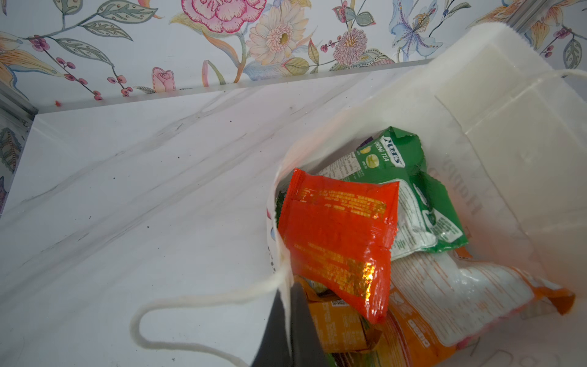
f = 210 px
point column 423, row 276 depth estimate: 14.7 centimetres
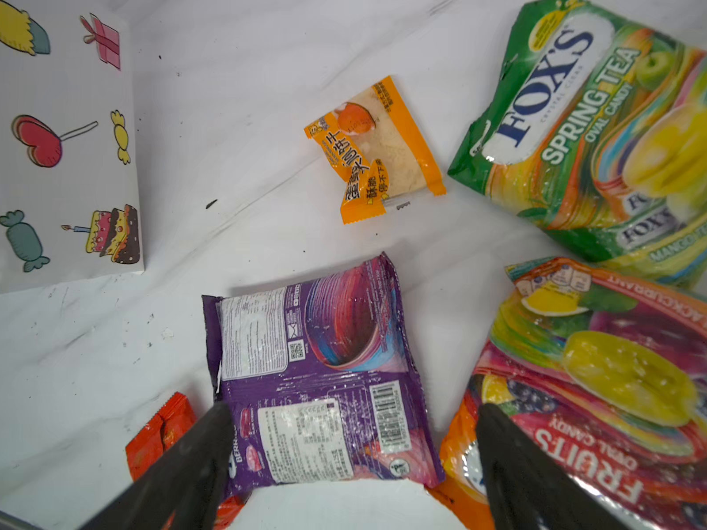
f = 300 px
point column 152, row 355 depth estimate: 27.2 centimetres
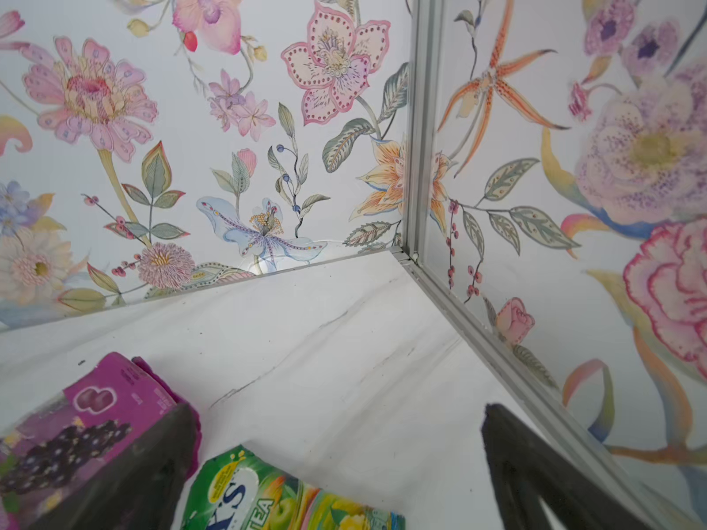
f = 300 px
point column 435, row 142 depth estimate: 51.1 centimetres
